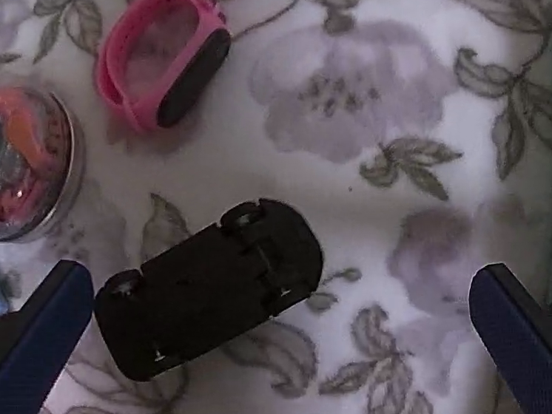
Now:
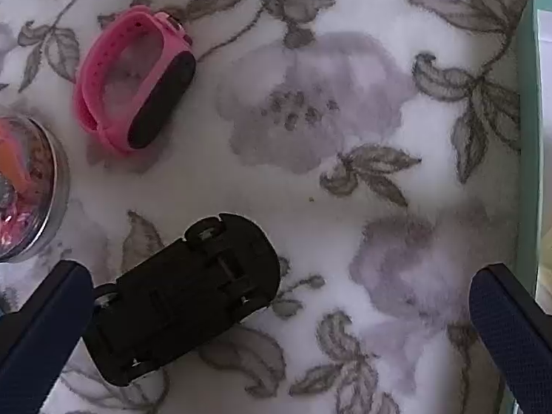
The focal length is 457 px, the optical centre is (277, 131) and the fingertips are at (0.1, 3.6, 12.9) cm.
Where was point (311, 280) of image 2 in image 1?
[347, 273]
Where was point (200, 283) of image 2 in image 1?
[235, 272]
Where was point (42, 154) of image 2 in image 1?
[59, 128]
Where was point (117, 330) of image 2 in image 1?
[137, 322]
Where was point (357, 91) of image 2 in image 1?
[398, 81]
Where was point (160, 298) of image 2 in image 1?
[189, 287]
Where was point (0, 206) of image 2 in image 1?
[9, 182]
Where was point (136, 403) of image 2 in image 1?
[150, 399]
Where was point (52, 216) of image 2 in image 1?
[64, 196]
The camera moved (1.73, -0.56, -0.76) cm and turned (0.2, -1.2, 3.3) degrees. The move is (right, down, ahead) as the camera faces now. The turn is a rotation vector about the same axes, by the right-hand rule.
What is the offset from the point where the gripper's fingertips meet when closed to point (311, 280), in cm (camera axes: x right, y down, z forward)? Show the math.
Match in image 1: (347, 273)
Lens distortion: small
Without the rotation = (347, 273) rotated by (-0.2, 1.2, -3.3) degrees = (365, 271)
Parallax in x = 365 - 311 = 54 px
Pixels from centre = 365 - 277 = 88 px
Depth = (focal length * move right - pixels from centre * move ahead) / parallax = (457 * 1.73 - 88 * (-0.76)) / 54 = (790.61 - (-66.88)) / 54 = 857.49 / 54 = 15.9 cm
Right of the camera ≈ 1.2 cm
Down from the camera ≈ 5.4 cm
Offset = (right, down, depth) - fingertips = (1.2, 5.4, 15.9) - (0.1, 3.6, 12.9) = (1.1, 1.8, 3.0) cm
Would the fingertips close on that exact spot? no
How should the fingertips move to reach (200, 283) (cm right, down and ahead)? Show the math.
Match in image 1: (235, 272)
Lens distortion: small
Without the rotation = (235, 272) rotated by (-0.2, 1.2, -3.3) degrees = (253, 275)
Parallax in x = 253 - 200 = 53 px
Pixels from centre = 253 - 277 = -24 px
Depth = (focal length * move right - pixels from centre * move ahead) / parallax = (457 * 1.73 - (-24) * (-0.76)) / 53 = (790.61 - 18.24) / 53 = 772.37 / 53 = 14.6 cm
Right of the camera ≈ -2.6 cm
Down from the camera ≈ 5.1 cm
Offset = (right, down, depth) - fingertips = (-2.6, 5.1, 14.6) - (0.1, 3.6, 12.9) = (-2.7, 1.5, 1.7) cm
Would the fingertips close on that exact spot? no
